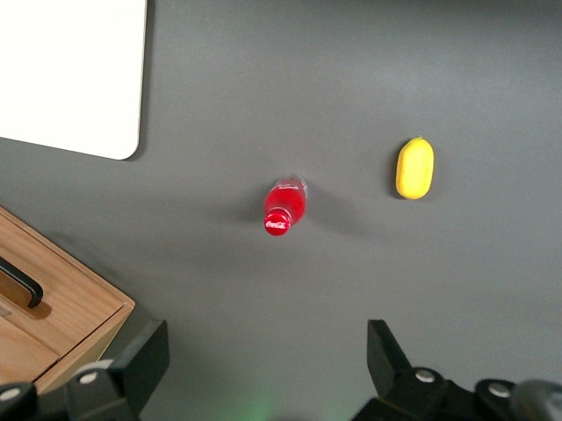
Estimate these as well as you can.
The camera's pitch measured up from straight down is 16 deg.
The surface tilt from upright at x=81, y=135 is 89 deg.
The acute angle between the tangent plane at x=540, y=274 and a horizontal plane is 0 deg.
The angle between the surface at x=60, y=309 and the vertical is 1 deg.
